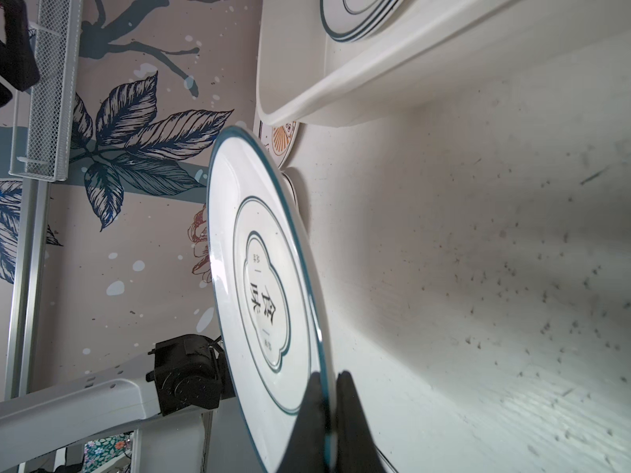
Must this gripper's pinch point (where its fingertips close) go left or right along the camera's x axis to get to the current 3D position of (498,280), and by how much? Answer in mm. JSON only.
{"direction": "right", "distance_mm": 101}

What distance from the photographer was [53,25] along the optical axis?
0.476m

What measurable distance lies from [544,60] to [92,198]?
0.723 metres

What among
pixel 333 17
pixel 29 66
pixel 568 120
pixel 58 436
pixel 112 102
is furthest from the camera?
pixel 112 102

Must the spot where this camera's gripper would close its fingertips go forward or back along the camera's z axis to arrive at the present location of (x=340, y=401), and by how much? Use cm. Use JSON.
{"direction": "back", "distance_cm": 1.7}

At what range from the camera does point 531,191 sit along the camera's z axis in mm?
135

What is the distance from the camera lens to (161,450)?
647mm

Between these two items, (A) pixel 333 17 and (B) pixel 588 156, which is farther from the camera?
(A) pixel 333 17

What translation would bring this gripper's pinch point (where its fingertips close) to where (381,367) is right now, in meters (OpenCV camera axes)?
(0.052, 0.054, 0.127)

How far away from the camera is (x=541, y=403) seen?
12.6 centimetres

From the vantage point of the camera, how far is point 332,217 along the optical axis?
0.304 metres

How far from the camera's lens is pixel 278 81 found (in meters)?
0.287

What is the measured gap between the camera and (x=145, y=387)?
13.38 inches

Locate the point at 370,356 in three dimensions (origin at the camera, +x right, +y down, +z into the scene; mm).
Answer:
(50, 99, 235)

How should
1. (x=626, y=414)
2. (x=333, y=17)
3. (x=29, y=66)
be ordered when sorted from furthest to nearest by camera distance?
(x=333, y=17) > (x=29, y=66) > (x=626, y=414)

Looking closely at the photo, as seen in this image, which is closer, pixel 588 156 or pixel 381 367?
pixel 588 156

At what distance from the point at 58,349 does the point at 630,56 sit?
2.830 ft

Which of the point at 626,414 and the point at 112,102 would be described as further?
the point at 112,102

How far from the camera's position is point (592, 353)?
0.111m

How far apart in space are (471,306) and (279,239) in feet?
0.407

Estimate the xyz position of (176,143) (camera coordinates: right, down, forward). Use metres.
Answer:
(-0.314, -0.200, 0.624)

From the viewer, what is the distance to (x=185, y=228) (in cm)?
65.6

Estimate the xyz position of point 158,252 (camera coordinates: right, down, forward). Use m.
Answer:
(-0.359, 0.034, 0.637)

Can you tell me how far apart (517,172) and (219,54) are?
2.315ft

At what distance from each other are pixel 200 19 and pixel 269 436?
0.763 m

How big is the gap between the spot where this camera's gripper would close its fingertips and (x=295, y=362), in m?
0.037

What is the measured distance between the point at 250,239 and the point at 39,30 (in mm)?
614
